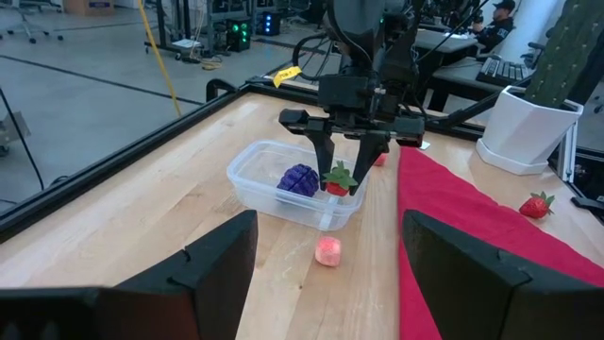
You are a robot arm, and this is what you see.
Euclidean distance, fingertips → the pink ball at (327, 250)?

225 mm

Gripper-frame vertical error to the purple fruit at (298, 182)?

down 92 mm

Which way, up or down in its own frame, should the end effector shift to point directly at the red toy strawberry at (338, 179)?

down

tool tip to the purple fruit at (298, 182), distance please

288 mm

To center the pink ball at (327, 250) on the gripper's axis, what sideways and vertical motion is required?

right 14 mm, down 133 mm

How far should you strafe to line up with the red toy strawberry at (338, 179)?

right 29 mm

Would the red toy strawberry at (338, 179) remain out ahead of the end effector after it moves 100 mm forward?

yes

